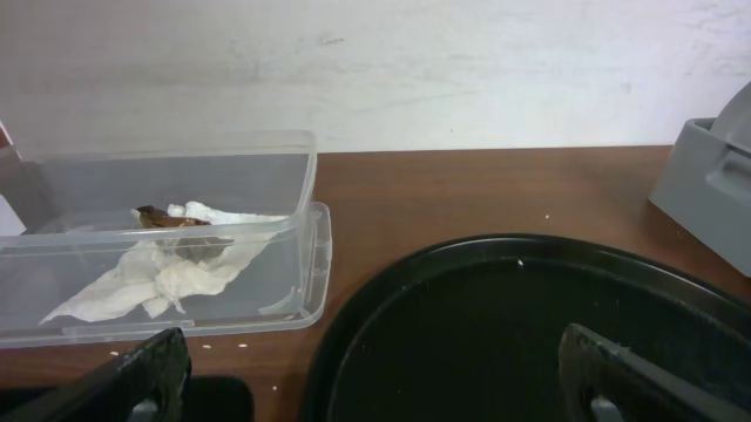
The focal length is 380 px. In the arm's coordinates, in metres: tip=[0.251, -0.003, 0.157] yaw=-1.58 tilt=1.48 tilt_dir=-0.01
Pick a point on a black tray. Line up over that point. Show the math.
Black tray: at (439, 347)
Spot straight below the gripper: below the picture
Offset right in the picture ≈ 0.048 m
Offset up in the picture ≈ 0.134 m
Picture right, in the arm's axes = (cos(yaw), sin(yaw)) = (cos(-1.58), sin(-1.58)) = (-0.009, -1.000)
Picture up, in the arm's axes = (-sin(yaw), cos(yaw)) = (1.000, -0.009)
Move = offset right * picture right + offset up * picture up = 0.048 * (-0.009, -1.000) + 0.134 * (1.000, -0.009) = (0.134, -0.049) m
Target = tip + move = (0.251, -0.003) + (0.134, -0.049) = (0.385, -0.052) m
Length of the move = sqrt(0.134^2 + (-0.049)^2) = 0.143 m
Lined up before moving (within 0.02 m)? 0.143 >= 0.02, so no
